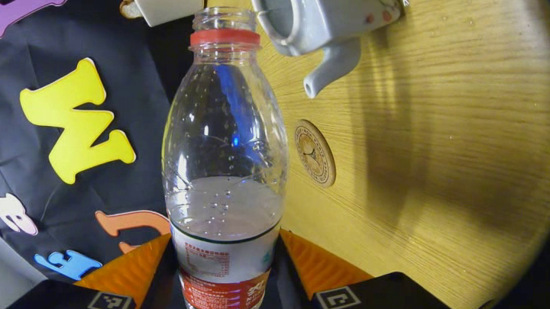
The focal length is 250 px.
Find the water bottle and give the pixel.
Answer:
[225, 159]

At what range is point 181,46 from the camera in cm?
53.6

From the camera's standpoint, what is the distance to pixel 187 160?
0.089 metres

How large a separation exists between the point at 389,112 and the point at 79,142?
715 mm

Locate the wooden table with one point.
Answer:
(464, 121)

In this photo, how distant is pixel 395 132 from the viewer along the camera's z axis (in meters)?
0.176

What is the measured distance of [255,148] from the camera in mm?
93

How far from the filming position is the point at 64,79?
447mm

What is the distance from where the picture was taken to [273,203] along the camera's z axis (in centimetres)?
10.4

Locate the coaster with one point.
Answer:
(314,153)

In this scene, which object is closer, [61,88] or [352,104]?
[352,104]

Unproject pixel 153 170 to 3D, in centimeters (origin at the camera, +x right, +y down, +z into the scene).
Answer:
(-33.2, 5.6, 61.3)

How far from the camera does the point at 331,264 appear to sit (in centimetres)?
10.4

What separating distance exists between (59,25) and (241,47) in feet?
2.442

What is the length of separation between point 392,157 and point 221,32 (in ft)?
0.562

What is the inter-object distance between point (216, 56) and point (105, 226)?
2.770 ft

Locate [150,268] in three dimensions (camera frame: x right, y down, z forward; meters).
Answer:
(-0.054, 0.063, 0.092)

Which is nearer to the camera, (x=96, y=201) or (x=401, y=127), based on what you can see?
(x=401, y=127)

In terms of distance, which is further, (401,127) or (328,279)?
(401,127)

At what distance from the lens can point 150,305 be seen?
0.219ft
